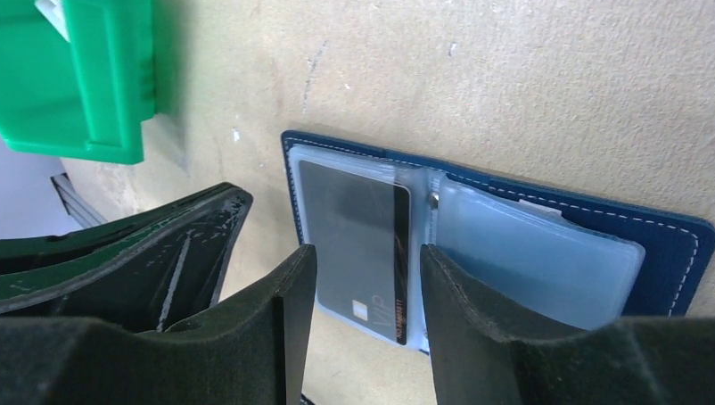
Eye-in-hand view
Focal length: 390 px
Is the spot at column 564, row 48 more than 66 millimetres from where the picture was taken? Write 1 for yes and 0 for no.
1
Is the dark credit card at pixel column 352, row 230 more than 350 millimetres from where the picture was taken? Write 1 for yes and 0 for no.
0
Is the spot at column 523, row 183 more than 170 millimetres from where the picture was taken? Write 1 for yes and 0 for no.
0
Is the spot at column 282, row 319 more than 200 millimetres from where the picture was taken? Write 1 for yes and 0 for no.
0
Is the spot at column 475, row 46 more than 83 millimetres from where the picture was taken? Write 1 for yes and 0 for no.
1
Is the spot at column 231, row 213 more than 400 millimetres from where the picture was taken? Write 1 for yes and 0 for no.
0
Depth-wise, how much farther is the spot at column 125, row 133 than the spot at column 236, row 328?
163 millimetres
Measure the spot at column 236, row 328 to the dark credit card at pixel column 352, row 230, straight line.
98 millimetres
